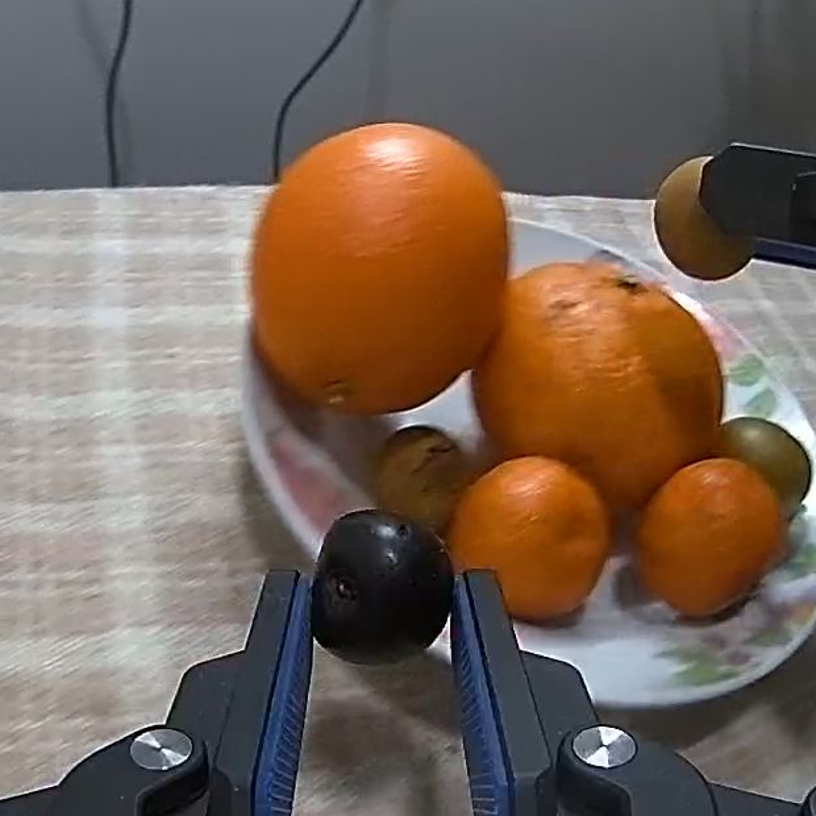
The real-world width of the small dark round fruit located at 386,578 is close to 2.1 cm.
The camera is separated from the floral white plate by 19.4 cm.
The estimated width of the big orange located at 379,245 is 6.1 cm.
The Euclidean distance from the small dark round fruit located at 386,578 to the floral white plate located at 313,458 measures 7.9 cm.
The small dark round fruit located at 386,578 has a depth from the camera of 11.8 cm.
